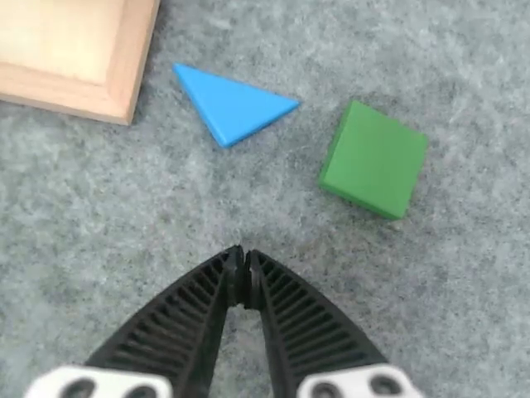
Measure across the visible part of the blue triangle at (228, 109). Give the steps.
Real span ≈ 2.4 cm
Endpoints: (218, 143), (237, 81)
Apparent span = √((237 − 218)² + (143 − 81)²) = 65 px
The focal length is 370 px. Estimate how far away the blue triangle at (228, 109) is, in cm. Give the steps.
Distance = focal length × real span / apparent span = 370 × 2.4 / 65 = 13.7 cm
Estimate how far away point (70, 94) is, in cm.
12.5
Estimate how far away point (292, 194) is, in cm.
14.5
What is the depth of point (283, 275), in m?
0.11
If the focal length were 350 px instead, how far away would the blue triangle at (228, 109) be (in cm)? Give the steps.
Distance = focal length × real span / apparent span = 350 × 2.4 / 65 = 12.9 cm
